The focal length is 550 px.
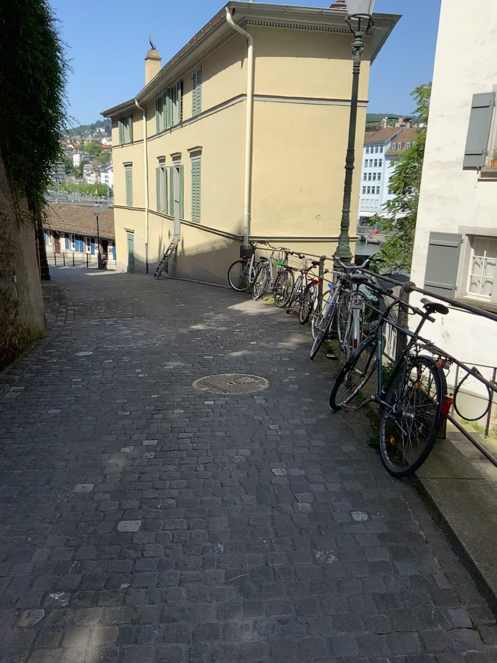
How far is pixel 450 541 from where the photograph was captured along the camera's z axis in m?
2.48

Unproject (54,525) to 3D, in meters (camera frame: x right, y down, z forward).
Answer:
(-0.94, 0.94, 2.65)

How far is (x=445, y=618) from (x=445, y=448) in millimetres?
1494

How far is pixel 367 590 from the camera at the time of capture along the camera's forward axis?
2162 millimetres

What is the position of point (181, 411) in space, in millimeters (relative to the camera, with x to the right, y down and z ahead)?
(-526, 632, 4254)

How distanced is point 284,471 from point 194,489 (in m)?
0.55

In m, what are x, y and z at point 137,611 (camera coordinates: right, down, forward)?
(-0.42, 1.05, 2.07)

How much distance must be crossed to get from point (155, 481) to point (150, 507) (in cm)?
29

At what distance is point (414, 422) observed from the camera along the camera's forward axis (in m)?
3.11

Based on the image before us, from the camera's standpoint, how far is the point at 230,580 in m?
2.24

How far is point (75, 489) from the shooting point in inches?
119

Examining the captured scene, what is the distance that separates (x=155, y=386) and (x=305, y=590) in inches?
118

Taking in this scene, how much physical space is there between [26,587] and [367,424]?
2500 millimetres

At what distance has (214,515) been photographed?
274 centimetres

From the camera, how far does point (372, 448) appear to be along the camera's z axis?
354 cm

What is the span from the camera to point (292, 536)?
2551 mm

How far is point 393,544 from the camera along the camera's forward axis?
8.11 ft
